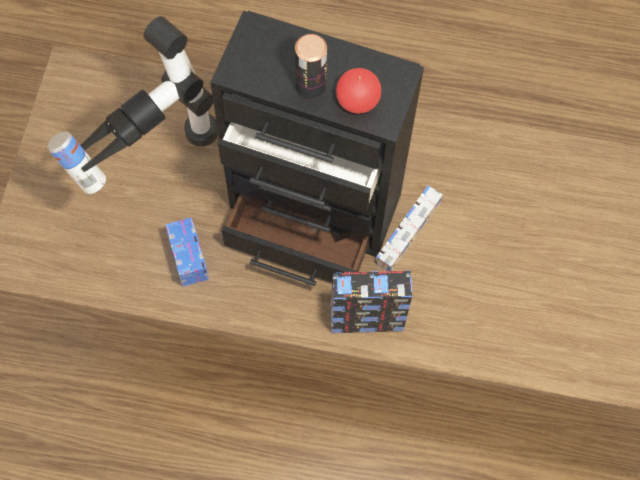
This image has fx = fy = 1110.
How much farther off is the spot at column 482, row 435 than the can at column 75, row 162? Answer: 0.98m
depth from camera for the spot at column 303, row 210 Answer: 2.31m
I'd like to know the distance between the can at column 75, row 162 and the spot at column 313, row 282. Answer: 0.55m
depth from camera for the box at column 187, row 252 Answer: 2.36m
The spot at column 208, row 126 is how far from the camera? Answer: 2.50m
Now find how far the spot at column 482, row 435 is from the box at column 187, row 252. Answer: 1.19m
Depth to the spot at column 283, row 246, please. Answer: 2.33m
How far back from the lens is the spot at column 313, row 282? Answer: 2.34m
